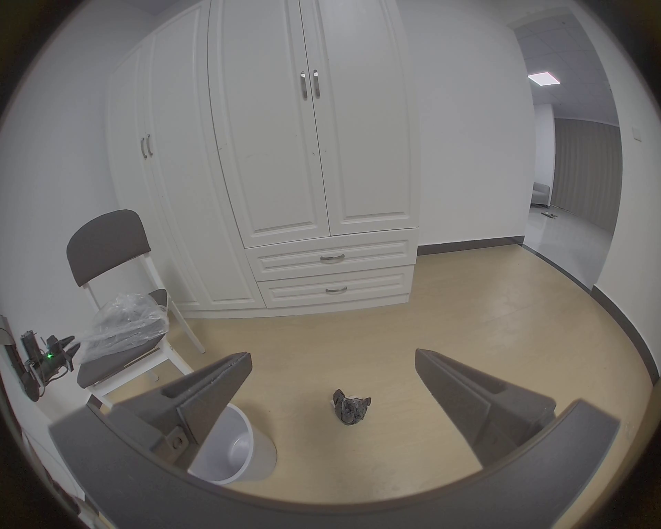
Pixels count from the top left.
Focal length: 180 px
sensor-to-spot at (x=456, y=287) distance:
100.9 cm
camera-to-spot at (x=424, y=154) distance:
103.1 cm
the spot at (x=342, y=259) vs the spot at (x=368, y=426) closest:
the spot at (x=368, y=426)
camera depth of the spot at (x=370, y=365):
67.3 cm
